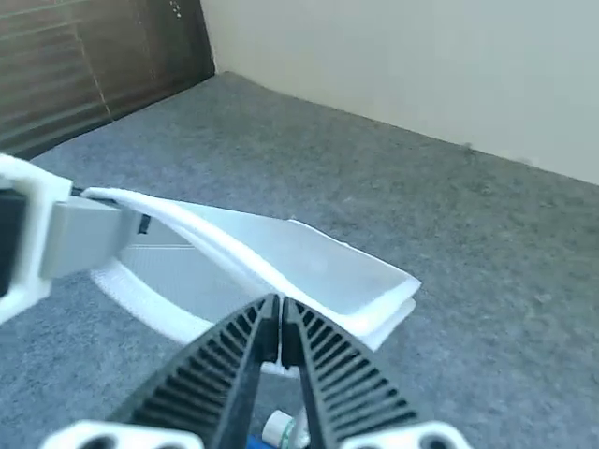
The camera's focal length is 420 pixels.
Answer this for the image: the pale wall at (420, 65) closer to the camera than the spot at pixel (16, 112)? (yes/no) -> Yes.
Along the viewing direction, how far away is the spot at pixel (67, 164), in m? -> 0.541 meters.
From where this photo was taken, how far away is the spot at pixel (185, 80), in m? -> 0.728 meters.
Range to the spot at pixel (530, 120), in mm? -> 421 millimeters.
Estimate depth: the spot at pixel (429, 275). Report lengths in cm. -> 34.7 centimeters.
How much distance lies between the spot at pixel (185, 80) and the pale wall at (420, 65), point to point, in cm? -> 43.1 centimeters.
